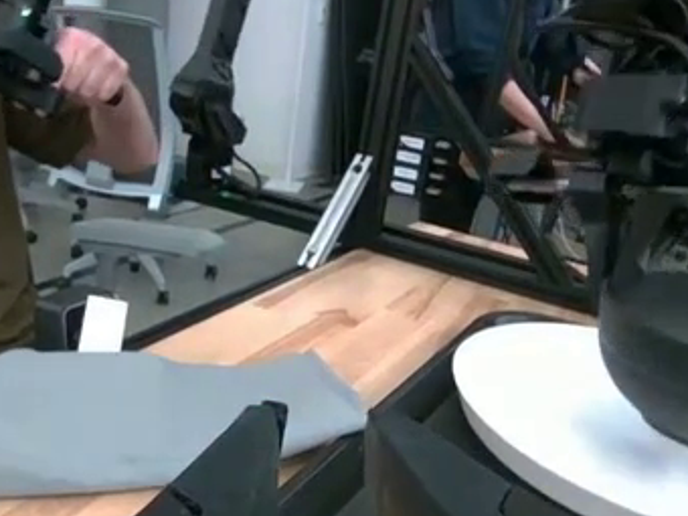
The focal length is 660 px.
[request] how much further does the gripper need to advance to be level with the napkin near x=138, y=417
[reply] 26 cm
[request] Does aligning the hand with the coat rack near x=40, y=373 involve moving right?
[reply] no coat rack in this image
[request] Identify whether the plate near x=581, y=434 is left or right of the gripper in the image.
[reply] right
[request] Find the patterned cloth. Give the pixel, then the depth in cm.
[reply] no patterned cloth in view
